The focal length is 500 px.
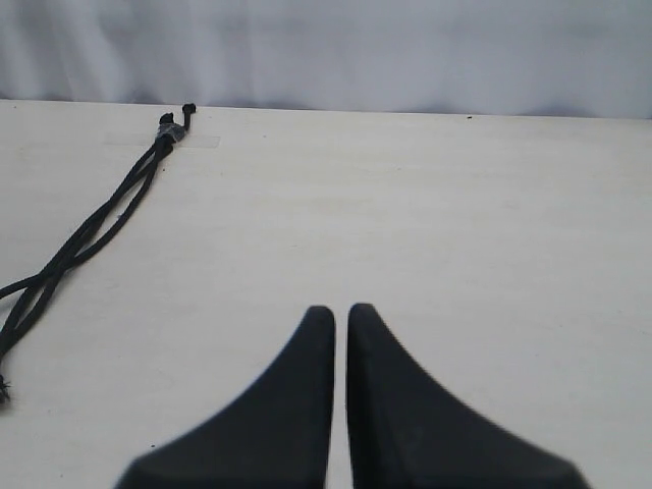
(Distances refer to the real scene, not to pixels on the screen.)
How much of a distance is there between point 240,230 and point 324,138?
211 millimetres

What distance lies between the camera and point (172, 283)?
1.318 ft

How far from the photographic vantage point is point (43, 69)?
2.265 ft

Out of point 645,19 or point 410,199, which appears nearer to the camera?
point 410,199

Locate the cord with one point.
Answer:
(92, 228)

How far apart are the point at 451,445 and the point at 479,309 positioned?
0.34m

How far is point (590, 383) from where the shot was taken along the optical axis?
1.074ft

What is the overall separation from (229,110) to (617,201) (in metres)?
0.48

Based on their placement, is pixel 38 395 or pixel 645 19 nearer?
pixel 38 395

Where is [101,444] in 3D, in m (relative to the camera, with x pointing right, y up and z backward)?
(-0.128, -0.126, -0.291)

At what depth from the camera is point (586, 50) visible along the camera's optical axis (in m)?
0.63

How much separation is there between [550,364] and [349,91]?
45.1 cm

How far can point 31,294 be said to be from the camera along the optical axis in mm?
386

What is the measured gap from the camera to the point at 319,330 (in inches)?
3.94

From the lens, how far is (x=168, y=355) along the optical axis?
0.34 m

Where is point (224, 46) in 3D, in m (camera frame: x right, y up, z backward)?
(-0.130, 0.230, -0.654)

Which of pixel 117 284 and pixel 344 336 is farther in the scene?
pixel 117 284

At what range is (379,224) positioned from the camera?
1.543 feet
